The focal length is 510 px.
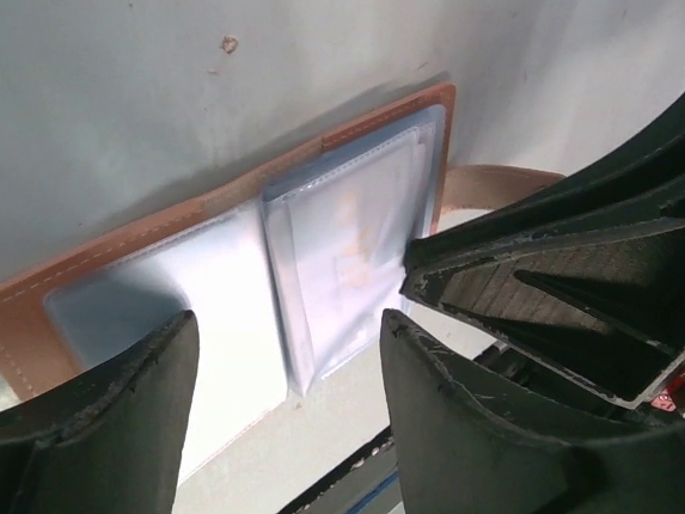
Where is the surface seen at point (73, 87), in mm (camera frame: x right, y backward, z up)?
(-53, -96, 33)

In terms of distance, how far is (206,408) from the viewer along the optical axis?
177 millimetres

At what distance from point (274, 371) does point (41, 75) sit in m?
0.13

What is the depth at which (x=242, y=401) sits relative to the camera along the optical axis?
19.0 centimetres

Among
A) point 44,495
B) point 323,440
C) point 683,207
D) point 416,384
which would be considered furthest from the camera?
point 323,440

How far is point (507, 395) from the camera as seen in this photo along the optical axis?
0.283 feet

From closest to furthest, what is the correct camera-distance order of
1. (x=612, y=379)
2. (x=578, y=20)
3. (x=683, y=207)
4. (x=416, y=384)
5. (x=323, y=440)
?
(x=416, y=384) → (x=683, y=207) → (x=612, y=379) → (x=578, y=20) → (x=323, y=440)

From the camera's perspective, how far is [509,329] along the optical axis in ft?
0.59

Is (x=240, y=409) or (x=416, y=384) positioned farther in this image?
(x=240, y=409)

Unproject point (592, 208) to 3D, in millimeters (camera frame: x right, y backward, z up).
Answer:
(81, -177, 16)

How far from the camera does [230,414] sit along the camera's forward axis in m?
0.19

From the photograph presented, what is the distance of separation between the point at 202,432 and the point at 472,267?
112 millimetres

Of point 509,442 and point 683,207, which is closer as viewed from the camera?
point 509,442

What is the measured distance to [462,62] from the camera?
182 mm

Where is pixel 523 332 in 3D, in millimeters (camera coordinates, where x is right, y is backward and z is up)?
(61, -181, -26)

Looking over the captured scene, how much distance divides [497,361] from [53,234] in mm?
355

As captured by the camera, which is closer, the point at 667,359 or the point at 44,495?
the point at 44,495

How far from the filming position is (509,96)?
0.22 m

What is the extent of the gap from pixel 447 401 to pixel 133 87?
8.7cm

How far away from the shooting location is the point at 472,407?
8.0cm

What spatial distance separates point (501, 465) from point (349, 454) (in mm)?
258

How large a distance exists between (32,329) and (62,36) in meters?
0.07

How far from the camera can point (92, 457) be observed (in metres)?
0.07
